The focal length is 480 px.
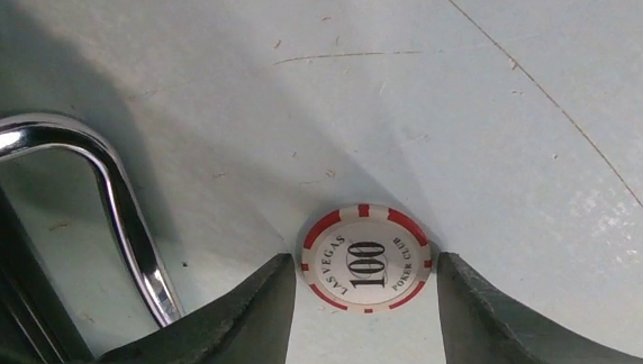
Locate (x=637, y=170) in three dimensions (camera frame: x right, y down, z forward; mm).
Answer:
(89, -3, 127)

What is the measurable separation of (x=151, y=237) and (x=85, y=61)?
0.052 metres

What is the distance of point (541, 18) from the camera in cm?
11.2

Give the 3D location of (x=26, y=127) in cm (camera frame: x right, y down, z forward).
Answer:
(-6.7, -1.2, 11.8)

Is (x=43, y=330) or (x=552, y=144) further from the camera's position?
(x=43, y=330)

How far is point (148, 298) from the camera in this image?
0.494ft

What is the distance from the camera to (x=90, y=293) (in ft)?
0.540

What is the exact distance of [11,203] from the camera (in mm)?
150

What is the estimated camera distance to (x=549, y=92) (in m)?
0.120

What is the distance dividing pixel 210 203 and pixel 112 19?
0.054 meters

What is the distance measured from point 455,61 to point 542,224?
0.057m

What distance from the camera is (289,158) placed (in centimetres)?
13.6

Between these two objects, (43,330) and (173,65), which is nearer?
(173,65)

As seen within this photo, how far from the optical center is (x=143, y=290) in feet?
0.488

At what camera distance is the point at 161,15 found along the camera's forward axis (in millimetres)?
120

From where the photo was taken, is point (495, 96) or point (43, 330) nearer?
point (495, 96)

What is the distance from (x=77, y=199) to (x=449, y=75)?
0.365 feet

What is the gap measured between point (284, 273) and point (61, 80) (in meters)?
0.076

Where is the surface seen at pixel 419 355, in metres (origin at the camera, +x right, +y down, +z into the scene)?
(0.035, 0.062, 0.168)

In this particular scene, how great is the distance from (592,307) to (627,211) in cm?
3.8

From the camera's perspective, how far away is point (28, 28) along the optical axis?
0.410ft
